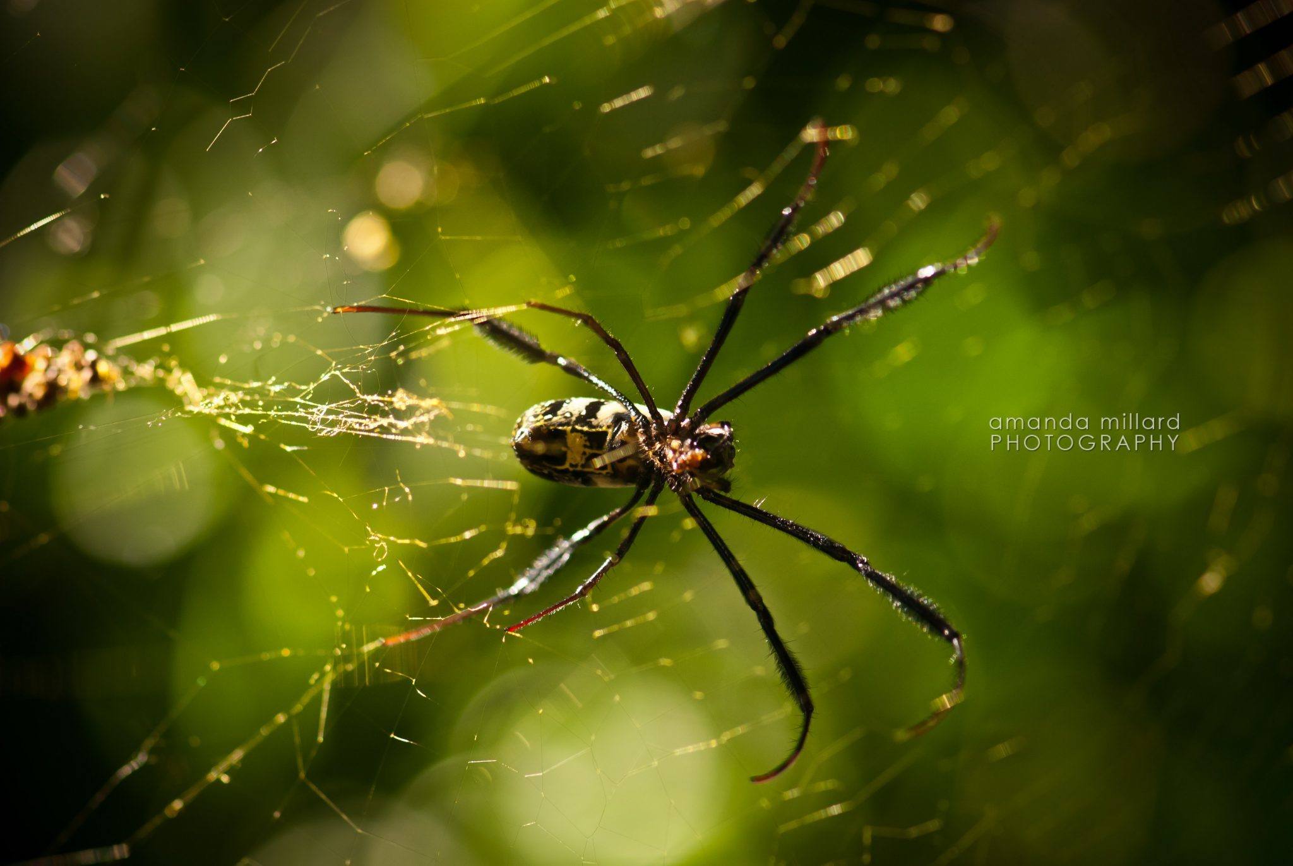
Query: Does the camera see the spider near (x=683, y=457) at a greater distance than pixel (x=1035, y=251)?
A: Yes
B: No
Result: B
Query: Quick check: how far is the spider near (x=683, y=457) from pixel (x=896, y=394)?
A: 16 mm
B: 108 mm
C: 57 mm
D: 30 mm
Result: C
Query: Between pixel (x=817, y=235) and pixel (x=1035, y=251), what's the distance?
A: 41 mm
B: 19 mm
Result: A
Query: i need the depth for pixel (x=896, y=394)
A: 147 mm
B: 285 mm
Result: A
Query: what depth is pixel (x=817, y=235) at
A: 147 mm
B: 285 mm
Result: A
